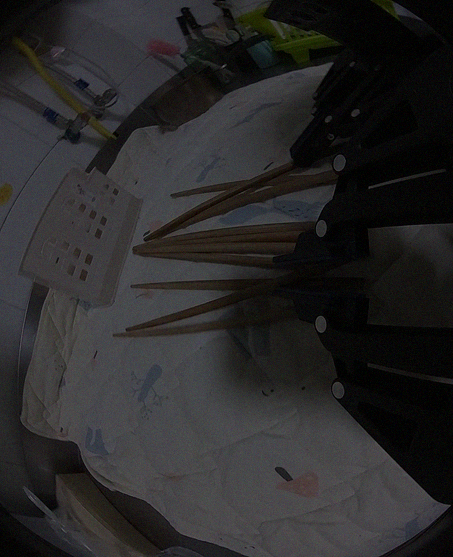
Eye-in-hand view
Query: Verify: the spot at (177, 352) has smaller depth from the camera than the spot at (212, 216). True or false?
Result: true
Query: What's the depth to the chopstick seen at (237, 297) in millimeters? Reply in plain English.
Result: The photo places the chopstick seen at (237, 297) at a depth of 153 mm.
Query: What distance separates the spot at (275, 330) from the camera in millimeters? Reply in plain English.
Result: The estimated depth of the spot at (275, 330) from the camera is 130 mm.
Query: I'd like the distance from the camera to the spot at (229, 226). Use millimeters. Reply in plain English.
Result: Looking through the camera, the spot at (229, 226) is about 188 mm away.
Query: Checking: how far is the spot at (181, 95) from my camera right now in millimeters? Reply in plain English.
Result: The distance from the camera to the spot at (181, 95) is 322 mm.
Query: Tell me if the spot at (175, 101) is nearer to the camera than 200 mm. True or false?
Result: false
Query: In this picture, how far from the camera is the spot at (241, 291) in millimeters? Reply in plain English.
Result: The spot at (241, 291) sits 153 mm from the camera.
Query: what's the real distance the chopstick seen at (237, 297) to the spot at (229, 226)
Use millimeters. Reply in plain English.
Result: Between the chopstick seen at (237, 297) and the spot at (229, 226), the distance is 70 mm.
